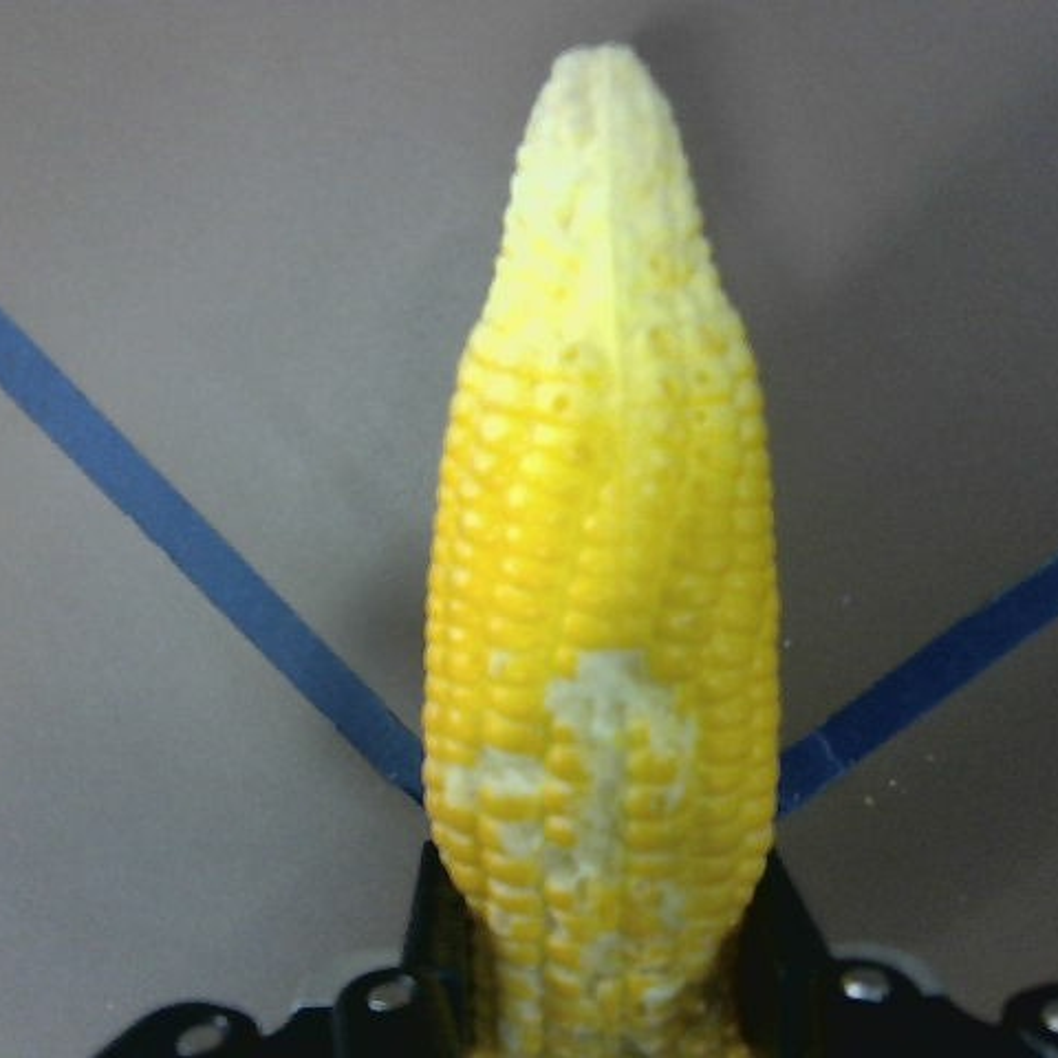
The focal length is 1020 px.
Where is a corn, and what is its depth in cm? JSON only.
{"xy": [605, 607], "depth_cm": 11.8}
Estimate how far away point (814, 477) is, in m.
0.169
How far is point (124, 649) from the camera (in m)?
0.182
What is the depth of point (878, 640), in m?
0.177
